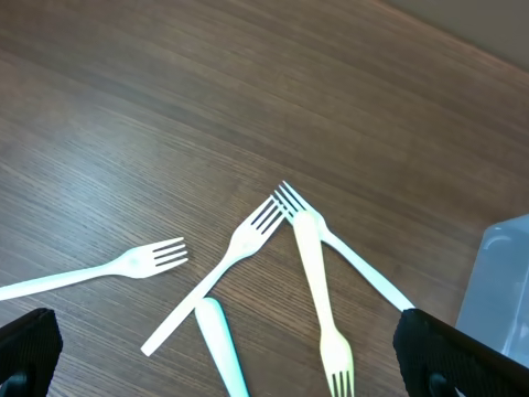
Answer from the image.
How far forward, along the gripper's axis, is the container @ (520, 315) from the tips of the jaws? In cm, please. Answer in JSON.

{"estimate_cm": 13}

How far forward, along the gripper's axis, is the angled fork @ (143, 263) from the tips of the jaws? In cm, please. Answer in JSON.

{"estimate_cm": 18}

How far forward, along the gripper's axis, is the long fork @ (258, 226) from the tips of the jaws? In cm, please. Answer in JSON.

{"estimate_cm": 21}

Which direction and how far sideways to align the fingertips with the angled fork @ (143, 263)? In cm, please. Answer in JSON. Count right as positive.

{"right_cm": -7}

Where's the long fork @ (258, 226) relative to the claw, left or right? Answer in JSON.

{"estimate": "right"}

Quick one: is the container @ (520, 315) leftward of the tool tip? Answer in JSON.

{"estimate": false}

